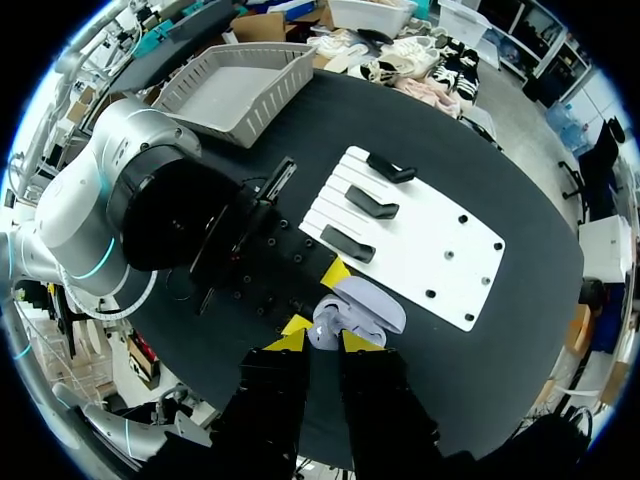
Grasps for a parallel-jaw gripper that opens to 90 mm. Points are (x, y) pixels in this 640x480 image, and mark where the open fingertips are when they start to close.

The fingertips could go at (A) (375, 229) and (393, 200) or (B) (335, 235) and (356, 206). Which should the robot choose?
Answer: A

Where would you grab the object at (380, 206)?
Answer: [[362, 221], [376, 194]]

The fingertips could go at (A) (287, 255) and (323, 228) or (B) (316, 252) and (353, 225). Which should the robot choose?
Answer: B

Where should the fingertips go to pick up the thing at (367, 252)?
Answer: [[338, 260], [355, 231]]

